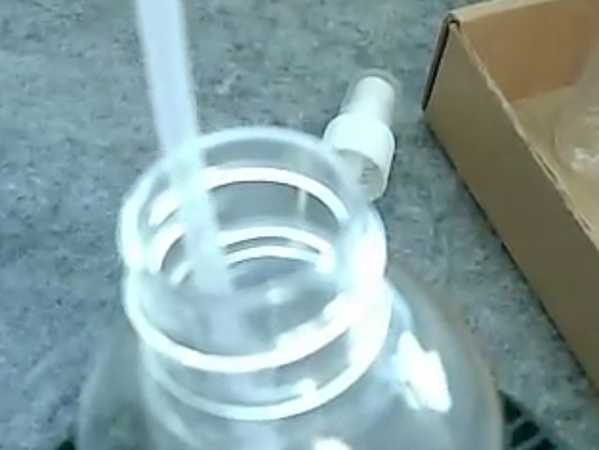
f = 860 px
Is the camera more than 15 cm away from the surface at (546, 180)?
Yes
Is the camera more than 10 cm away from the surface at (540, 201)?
Yes
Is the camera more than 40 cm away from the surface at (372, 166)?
No
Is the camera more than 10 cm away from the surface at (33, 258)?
Yes
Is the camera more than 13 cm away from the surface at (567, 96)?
Yes
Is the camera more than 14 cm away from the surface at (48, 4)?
Yes
